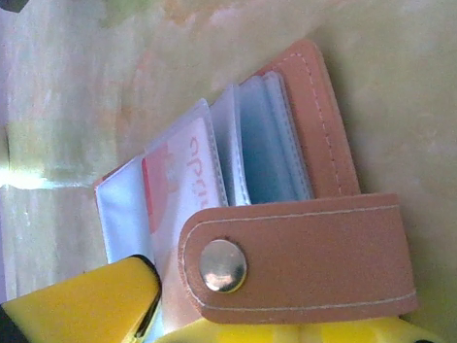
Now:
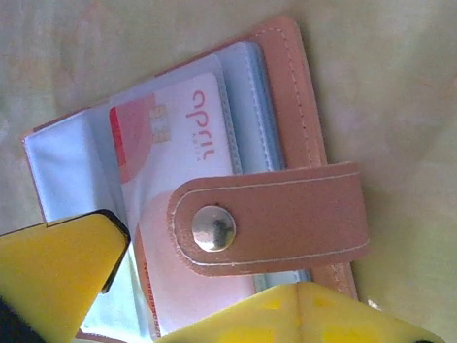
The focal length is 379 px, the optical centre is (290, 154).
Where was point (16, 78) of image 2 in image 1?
[89, 125]
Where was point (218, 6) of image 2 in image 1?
[247, 43]
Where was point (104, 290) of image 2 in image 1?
[140, 332]
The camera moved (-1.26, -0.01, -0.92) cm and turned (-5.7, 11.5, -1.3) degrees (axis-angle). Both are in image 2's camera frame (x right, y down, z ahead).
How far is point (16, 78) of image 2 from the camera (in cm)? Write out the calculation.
In image 1: (89, 125)
Lens distortion: too large to triangulate
Depth ~ 19.9 cm
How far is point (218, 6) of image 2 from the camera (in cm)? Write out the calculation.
In image 1: (247, 43)
Lens distortion: small
Without the rotation = (247, 43) rotated by (5.7, -11.5, 1.3) degrees = (167, -7)
Shift in x = 167 - 218 = -51 px
Pixels from centre = 167 - 290 = -123 px
Depth = (focal length * move right - pixels from centre * move ahead) / shift = (379 * (-1.26) - (-123) * (-0.92)) / (-51) = (-477.54 - 113.16) / (-51) = -590.7 / (-51) = 11.6 cm
